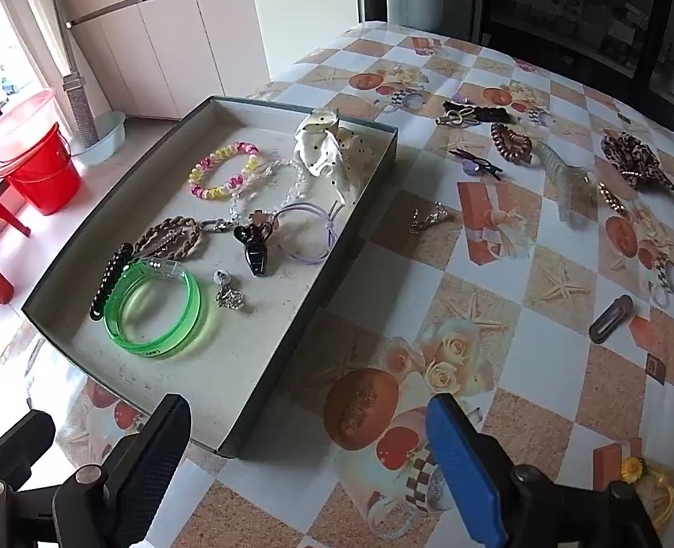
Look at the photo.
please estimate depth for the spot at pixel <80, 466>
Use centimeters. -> 18 cm.
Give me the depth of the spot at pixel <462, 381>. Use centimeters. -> 21 cm.
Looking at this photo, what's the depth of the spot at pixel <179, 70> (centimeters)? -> 109 cm.
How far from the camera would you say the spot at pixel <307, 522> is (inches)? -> 7 in.
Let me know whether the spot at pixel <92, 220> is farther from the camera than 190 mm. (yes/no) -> Yes.
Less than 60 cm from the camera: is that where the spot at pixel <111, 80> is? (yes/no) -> No.
